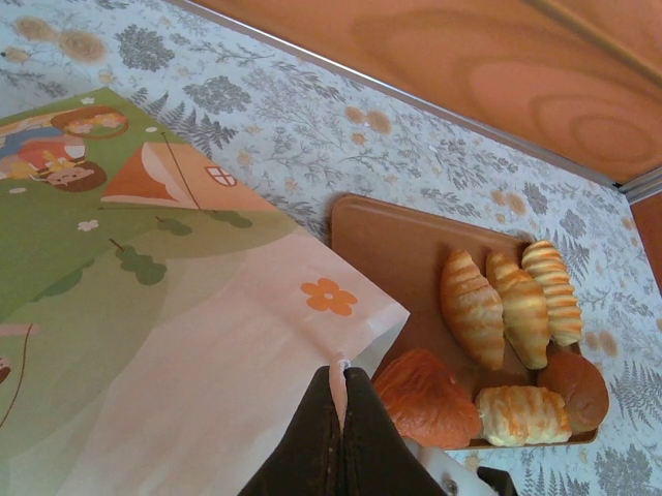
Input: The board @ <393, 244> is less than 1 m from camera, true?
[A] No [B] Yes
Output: B
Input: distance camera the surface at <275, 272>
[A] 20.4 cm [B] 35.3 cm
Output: A
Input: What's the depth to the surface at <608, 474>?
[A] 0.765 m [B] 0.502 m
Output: B
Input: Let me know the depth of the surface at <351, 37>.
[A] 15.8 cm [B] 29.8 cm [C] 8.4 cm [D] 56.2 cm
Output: D
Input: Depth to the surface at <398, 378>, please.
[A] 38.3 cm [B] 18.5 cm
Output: A
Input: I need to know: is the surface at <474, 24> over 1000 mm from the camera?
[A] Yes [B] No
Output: B
